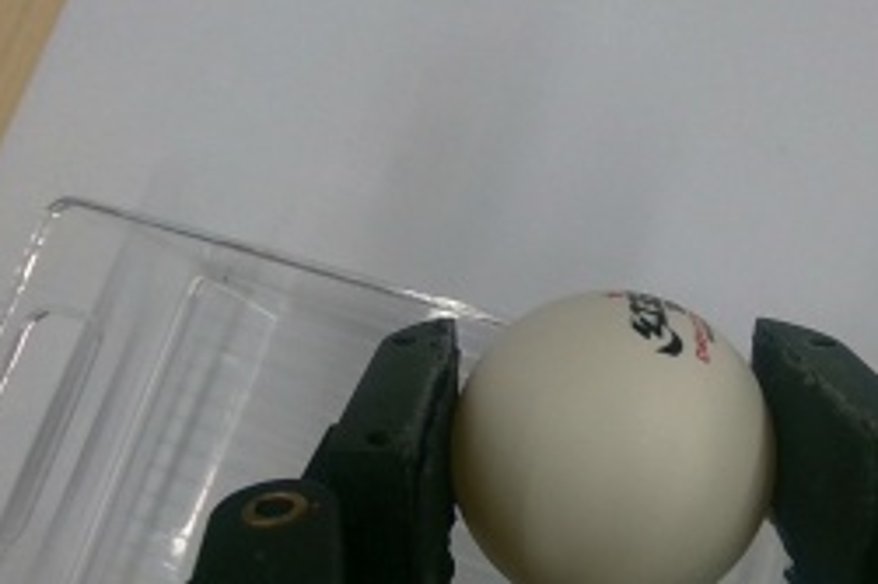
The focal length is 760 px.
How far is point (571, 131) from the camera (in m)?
0.297
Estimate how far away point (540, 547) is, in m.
0.073
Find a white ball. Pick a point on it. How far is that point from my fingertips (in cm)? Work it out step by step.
Where the fingertips would meet: at (603, 382), depth ≈ 11.4 cm
White ball: at (613, 445), depth ≈ 7.1 cm
Ahead = object depth − fingertip depth = 7.1 − 11.4 = -4.3 cm
Right of the fingertips ≈ -0.3 cm
Down from the fingertips ≈ 0.3 cm
Straight-line distance = √(ahead² + right² + down²) = √((-4.3)² + (-0.3)² + 0.3²) = 4.3 cm
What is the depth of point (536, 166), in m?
0.297
